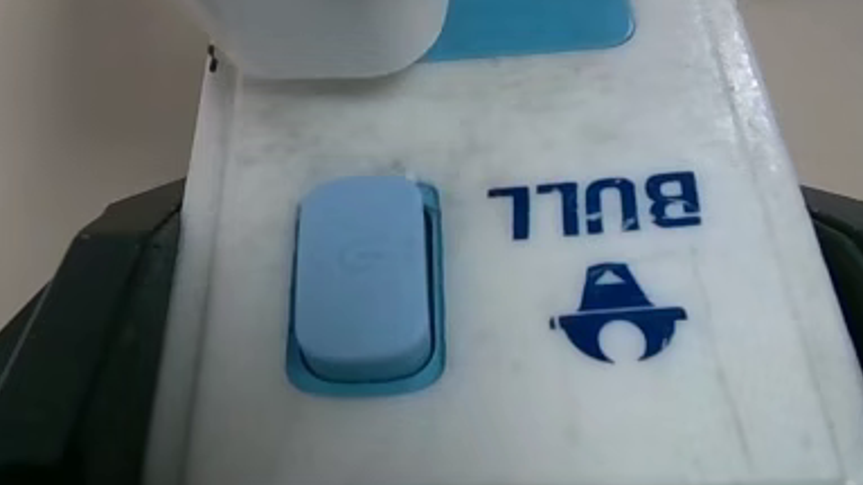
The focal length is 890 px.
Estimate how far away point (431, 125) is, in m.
0.087
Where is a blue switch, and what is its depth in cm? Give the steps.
Pixel: (366, 337)
Opposite edges: (365, 177), (365, 393)
Span in pixels = 393 - 177 = 216 px
True span ≈ 1.9 cm
Depth = focal length · true span / span in pixels = 890 · 1.9 / 216 = 7.8 cm
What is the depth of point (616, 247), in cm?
7.7
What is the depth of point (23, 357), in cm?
6.8
